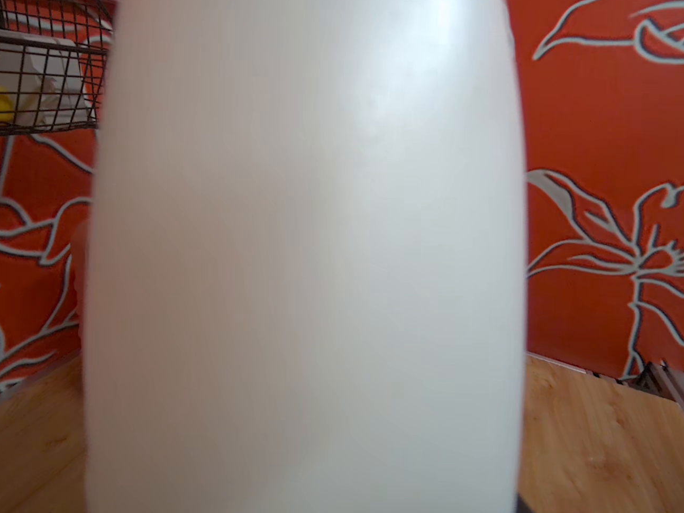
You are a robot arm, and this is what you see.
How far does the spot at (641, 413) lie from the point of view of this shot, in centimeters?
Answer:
46.9 cm.
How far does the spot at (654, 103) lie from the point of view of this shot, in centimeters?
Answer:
47.3 cm.
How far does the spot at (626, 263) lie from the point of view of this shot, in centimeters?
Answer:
54.7 cm.
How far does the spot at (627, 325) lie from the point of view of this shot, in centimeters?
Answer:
57.4 cm.
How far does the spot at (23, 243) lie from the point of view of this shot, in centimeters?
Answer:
37.0 cm.
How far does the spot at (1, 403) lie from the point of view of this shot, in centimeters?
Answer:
34.2 cm.
